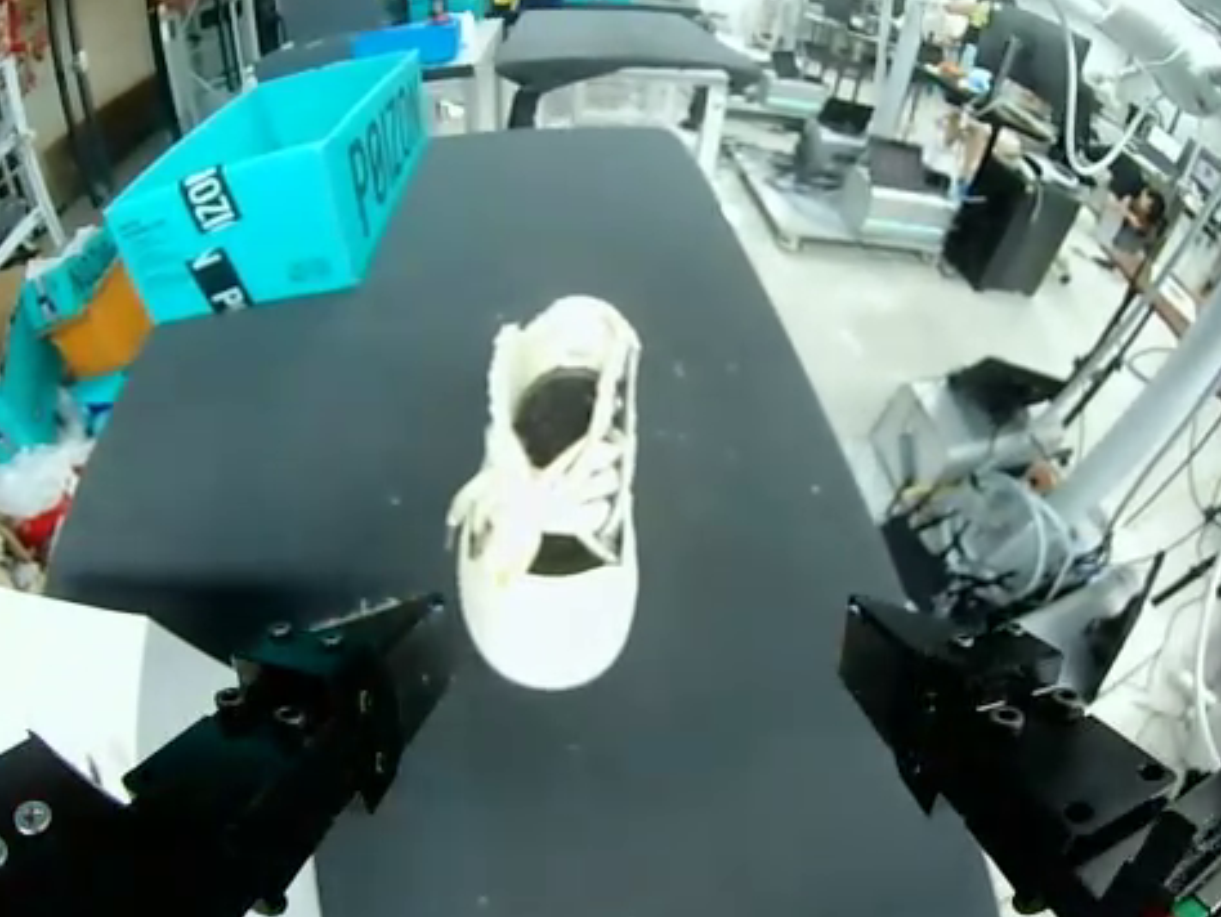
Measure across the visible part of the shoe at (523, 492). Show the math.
True size ≈ 8.9 cm
Endpoints: (457, 492), (632, 493)
Size in pixels = √((632 − 457)² + (493 − 492)²) = 175 px
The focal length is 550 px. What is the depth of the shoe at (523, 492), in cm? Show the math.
Depth = focal length × true size ÷ size in pixels = 550 × 8.9 ÷ 175 = 28.0 cm
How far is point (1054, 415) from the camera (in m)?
1.012
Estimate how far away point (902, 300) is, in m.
1.835
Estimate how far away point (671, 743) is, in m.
0.253
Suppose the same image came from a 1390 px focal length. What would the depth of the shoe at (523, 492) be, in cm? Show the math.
Depth = focal length × true size ÷ size in pixels = 1390 × 8.9 ÷ 175 = 70.7 cm
